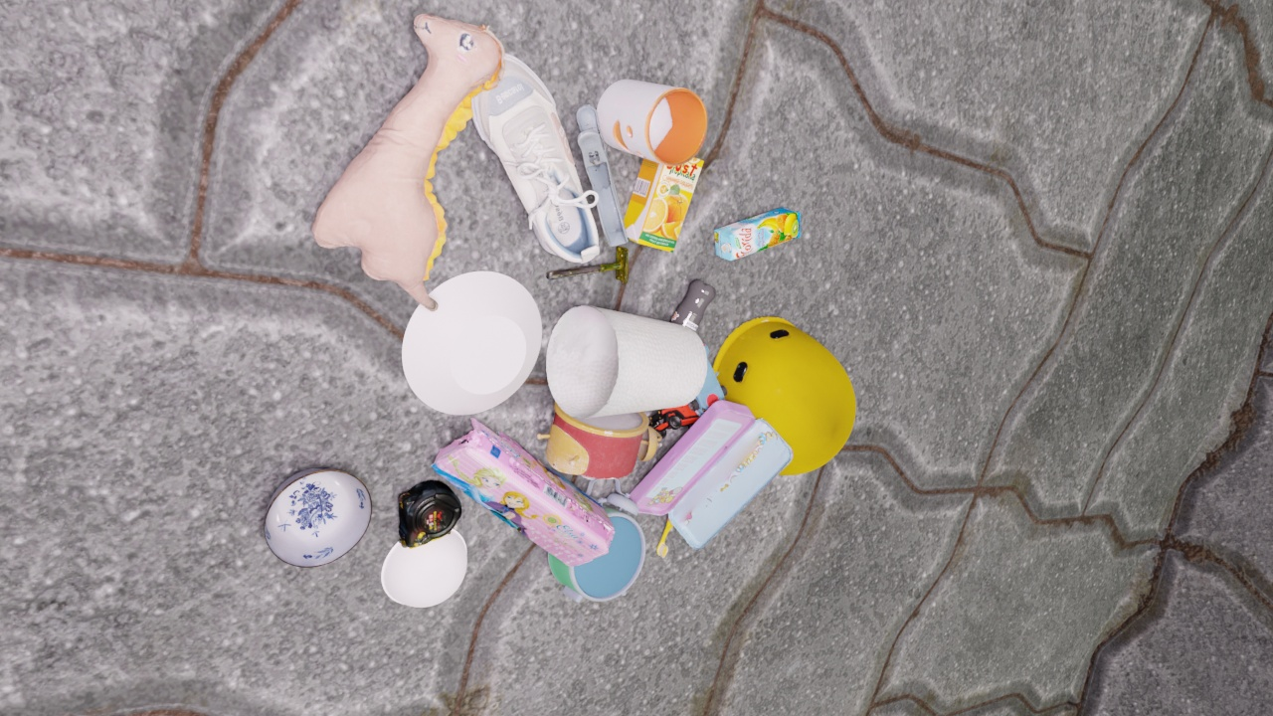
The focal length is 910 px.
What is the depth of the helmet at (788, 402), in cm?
129.2
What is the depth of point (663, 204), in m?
1.076
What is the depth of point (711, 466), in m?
1.214
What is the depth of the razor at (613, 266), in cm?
108.6
